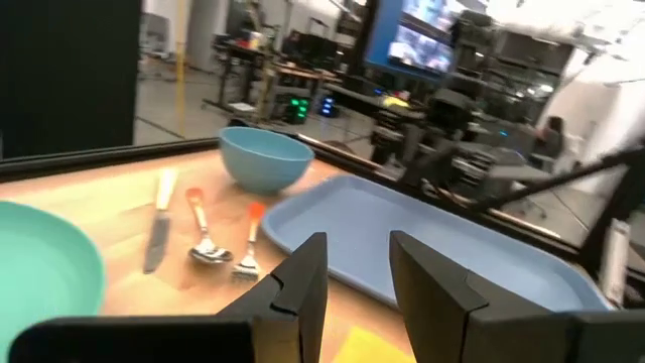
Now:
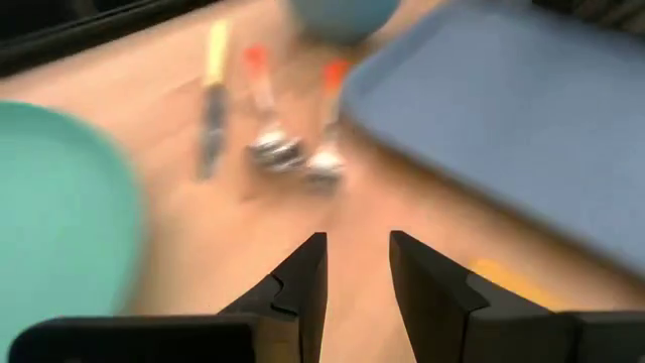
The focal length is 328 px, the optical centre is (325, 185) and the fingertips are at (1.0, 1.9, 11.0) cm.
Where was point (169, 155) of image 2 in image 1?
[124, 251]
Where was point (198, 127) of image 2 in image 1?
[148, 236]
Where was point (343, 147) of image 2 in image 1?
[258, 258]
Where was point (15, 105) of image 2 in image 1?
out of view
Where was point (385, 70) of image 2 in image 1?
[292, 212]
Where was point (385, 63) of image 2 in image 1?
[296, 206]
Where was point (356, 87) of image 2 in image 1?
[273, 219]
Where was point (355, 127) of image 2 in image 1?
[271, 245]
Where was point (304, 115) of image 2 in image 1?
[230, 236]
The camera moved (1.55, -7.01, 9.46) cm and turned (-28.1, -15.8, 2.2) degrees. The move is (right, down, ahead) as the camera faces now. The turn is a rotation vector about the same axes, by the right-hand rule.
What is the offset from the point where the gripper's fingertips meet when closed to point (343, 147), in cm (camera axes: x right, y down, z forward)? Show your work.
In image 1: (258, 258)
Lens distortion: small
Corrected for the turn = (258, 258) rotated by (28.1, 15.8, -2.2) degrees = (351, 94)
Shift in y = 94 - 147 = -53 px
Pixels from centre = 94 - 185 = -91 px
Depth = (focal length * move down - pixels from centre * move ahead) / shift = (328 * (-7.01) - (-91) * 9.46) / (-53) = (-2299.28 - (-860.86)) / (-53) = -1438.42 / (-53) = 27.1 cm
Right of the camera = (x - centre x) * depth / focal length = (343 - 325) * 27.1 / 328 = 1.5 cm
Down from the camera = (y - centre y) * depth / focal length = (147 - 185) * 27.1 / 328 = -3.1 cm
Offset = (right, down, depth) - fingertips = (1.5, -3.1, 27.1) - (1.0, 1.9, 11.0) = (0.5, -5.0, 16.1) cm
If I closed now, would that point be between the fingertips? no
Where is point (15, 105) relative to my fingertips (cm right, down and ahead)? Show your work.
In image 1: out of view, so can't triangulate
Depth ≈ 22.6 cm
Right of the camera ≈ -21.7 cm
Down from the camera ≈ -5.6 cm
Offset = (right, down, depth) - fingertips = (-21.7, -5.6, 22.6) - (1.0, 1.9, 11.0) = (-22.7, -7.5, 11.6) cm
If I closed now, would that point be between the fingertips? no
